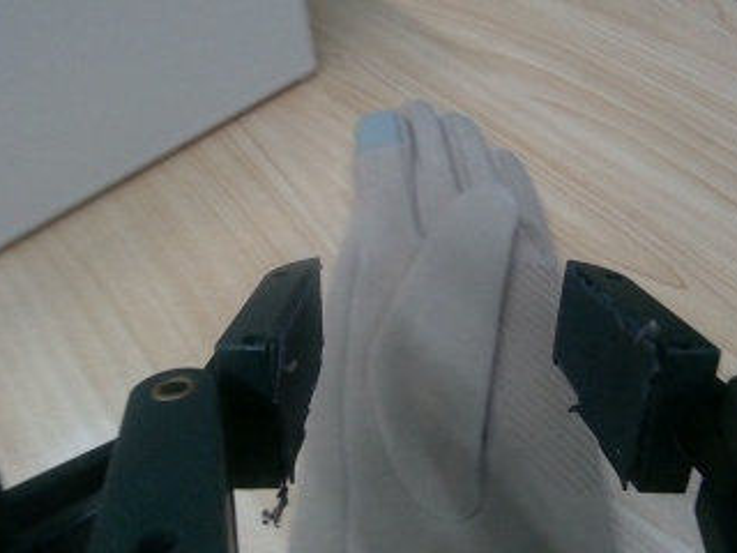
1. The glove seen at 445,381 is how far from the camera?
Roughly 14 cm
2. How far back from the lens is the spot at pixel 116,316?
Roughly 19 cm
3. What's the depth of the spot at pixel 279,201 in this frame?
Roughly 21 cm
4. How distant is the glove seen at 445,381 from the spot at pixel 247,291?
Roughly 9 cm
